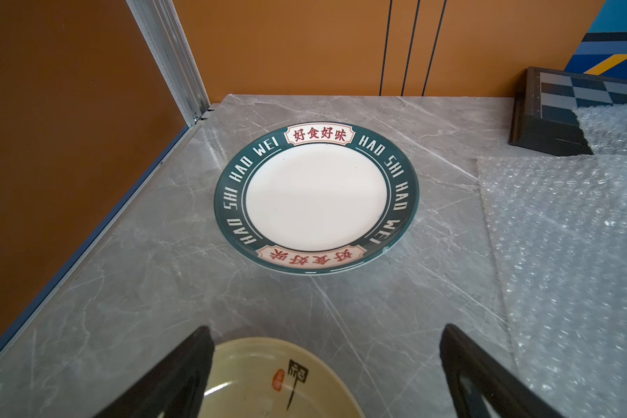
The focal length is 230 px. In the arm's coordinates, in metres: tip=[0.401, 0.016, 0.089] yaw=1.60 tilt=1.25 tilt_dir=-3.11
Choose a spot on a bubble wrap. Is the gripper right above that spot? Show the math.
Bubble wrap: pixel (578, 213)
Going straight down, the gripper lands at: (330, 372)
Error right in the image ≈ 0.238 m
Error up in the image ≈ 0.119 m
Image right, in the arm's axes = (cos(yaw), sin(yaw)) = (cos(1.60), sin(1.60)) = (-0.029, 1.000)
Image up, in the arm's axes = (-sin(yaw), cos(yaw)) = (-1.000, -0.029)
Move = error right × image right + error up × image up = 0.238 × (-0.029, 1.000) + 0.119 × (-1.000, -0.029) = (-0.126, 0.235) m
Target = tip + move = (0.401, 0.016) + (-0.126, 0.235) = (0.275, 0.251) m
Length of the move = √((-0.126)² + 0.235²) = 0.267 m
Lined up (within 0.02 m)? 0.267 ≥ 0.02, so no
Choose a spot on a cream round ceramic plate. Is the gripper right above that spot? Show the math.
Cream round ceramic plate: pixel (269, 379)
Going straight down, the gripper lands at: (330, 372)
Error right in the image ≈ -0.037 m
Error up in the image ≈ -0.001 m
Image right, in the arm's axes = (cos(yaw), sin(yaw)) = (cos(1.60), sin(1.60)) = (-0.029, 1.000)
Image up, in the arm's axes = (-sin(yaw), cos(yaw)) = (-1.000, -0.029)
Move = error right × image right + error up × image up = -0.037 × (-0.029, 1.000) + (-0.001) × (-1.000, -0.029) = (0.002, -0.037) m
Target = tip + move = (0.401, 0.016) + (0.002, -0.037) = (0.403, -0.021) m
Length of the move = √(0.002² + (-0.037)²) = 0.037 m
Lined up (within 0.02 m)? 0.037 ≥ 0.02, so no
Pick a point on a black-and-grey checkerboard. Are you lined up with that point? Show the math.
Black-and-grey checkerboard: pixel (567, 92)
Going straight down, the gripper lands at: (330, 372)
Error right in the image ≈ 0.311 m
Error up in the image ≈ 0.277 m
Image right, in the arm's axes = (cos(yaw), sin(yaw)) = (cos(1.60), sin(1.60)) = (-0.029, 1.000)
Image up, in the arm's axes = (-sin(yaw), cos(yaw)) = (-1.000, -0.029)
Move = error right × image right + error up × image up = 0.311 × (-0.029, 1.000) + 0.277 × (-1.000, -0.029) = (-0.286, 0.303) m
Target = tip + move = (0.401, 0.016) + (-0.286, 0.303) = (0.115, 0.319) m
Length of the move = √((-0.286)² + 0.303²) = 0.417 m
Lined up (within 0.02 m)? 0.417 ≥ 0.02, so no
